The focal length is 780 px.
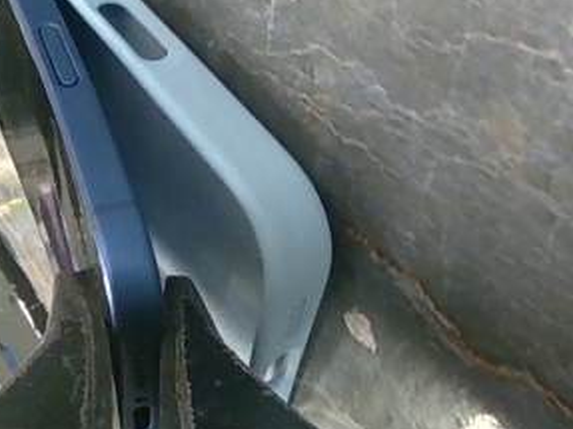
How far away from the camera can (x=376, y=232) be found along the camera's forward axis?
0.12m

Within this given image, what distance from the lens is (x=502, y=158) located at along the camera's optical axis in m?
0.09

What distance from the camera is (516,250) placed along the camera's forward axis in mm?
97

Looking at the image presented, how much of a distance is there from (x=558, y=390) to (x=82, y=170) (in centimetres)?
7.0

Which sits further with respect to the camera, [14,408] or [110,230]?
[110,230]

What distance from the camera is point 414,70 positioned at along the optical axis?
0.10 meters

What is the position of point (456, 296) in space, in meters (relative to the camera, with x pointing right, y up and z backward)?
(0.022, -0.011, -0.109)

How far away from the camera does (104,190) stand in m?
0.11

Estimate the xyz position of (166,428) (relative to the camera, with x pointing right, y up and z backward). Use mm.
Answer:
(-13, -22, -81)

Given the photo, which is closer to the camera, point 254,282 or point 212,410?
point 212,410

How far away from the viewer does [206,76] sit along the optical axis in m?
0.13

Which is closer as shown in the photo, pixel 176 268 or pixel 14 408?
pixel 14 408

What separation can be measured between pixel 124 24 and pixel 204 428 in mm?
86

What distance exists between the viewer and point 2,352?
388 mm

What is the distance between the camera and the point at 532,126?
0.292 feet

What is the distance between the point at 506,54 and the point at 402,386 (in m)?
0.06

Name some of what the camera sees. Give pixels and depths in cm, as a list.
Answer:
- case (210, 192): 12.6 cm

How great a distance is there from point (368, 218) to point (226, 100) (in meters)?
0.03
